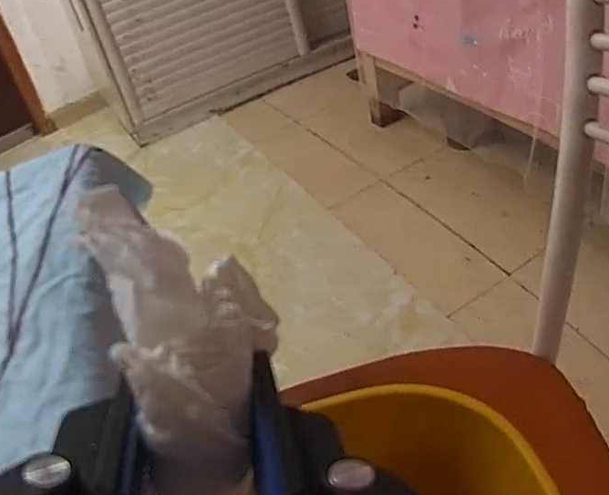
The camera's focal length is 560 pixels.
Camera distance of the point at x=416, y=254?

1.33 m.

How much distance separates the camera from the point at x=91, y=34?

1.70 m.

How far off is the point at x=189, y=91 from whoever took this picture?

2.01 m.

Depth of the point at x=563, y=289 from the viewer?

0.51 m.

Find the depth of the point at x=65, y=280.

0.25 m.

Depth estimate for the point at x=163, y=61, please.

1.90 m.

